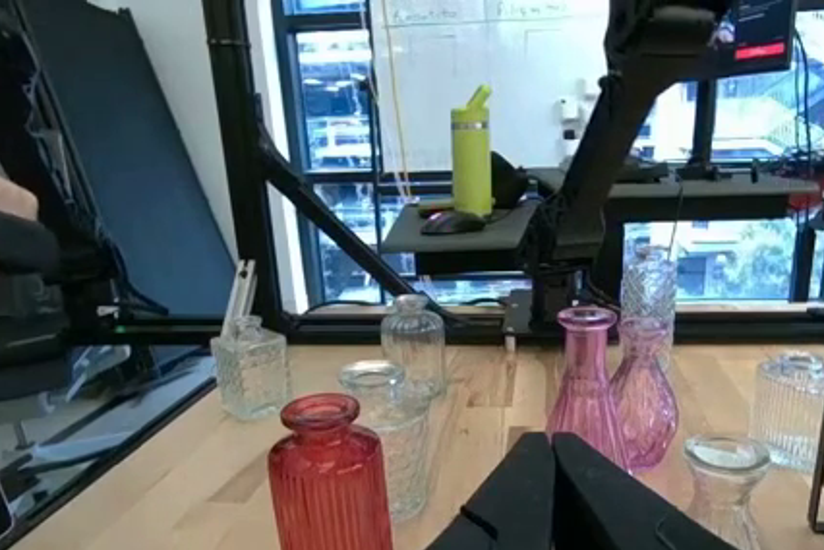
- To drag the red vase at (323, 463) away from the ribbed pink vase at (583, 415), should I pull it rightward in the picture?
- no
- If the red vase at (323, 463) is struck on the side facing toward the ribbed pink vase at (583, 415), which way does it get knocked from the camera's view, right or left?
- left
